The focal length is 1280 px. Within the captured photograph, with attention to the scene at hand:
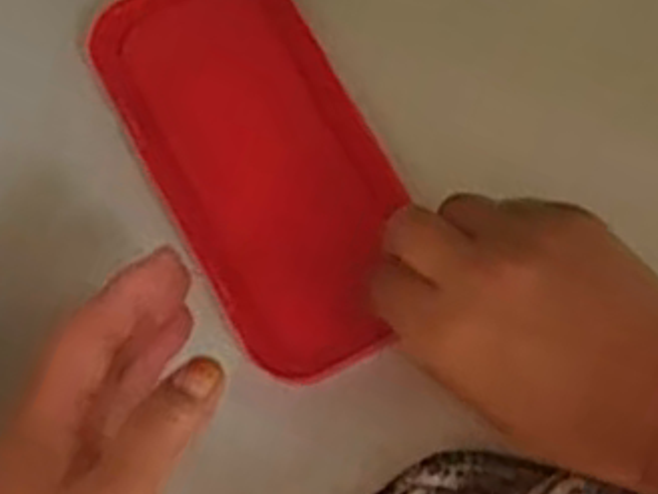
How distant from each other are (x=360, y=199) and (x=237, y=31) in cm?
9.1

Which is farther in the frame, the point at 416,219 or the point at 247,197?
the point at 247,197

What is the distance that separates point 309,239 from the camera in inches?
19.79

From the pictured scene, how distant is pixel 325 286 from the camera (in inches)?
19.70

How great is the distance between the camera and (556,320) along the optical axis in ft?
1.338

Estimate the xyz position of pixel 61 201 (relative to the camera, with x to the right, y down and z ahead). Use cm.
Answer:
(-11.2, -1.9, 54.4)

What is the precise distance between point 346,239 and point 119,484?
0.153 metres

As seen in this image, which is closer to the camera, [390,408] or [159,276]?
[159,276]

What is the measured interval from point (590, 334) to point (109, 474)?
15.6cm

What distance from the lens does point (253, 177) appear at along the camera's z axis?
20.14 inches

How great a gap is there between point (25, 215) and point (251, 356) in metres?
0.119

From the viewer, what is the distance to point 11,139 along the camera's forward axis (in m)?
0.555

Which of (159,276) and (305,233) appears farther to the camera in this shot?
(305,233)

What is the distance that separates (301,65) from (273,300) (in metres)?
0.097

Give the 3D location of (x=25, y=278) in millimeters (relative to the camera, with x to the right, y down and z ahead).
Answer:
(-125, 13, 534)

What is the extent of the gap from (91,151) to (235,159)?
7.0 cm

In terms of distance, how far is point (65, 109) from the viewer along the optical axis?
1.826ft

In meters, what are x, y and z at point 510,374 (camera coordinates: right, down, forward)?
(0.059, 0.041, 0.412)

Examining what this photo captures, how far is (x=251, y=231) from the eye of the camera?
1.666ft

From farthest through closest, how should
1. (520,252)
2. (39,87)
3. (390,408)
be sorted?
1. (39,87)
2. (390,408)
3. (520,252)

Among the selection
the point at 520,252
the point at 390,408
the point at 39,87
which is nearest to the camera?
the point at 520,252

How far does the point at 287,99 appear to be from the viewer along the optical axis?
0.518m

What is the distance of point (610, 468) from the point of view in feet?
1.314
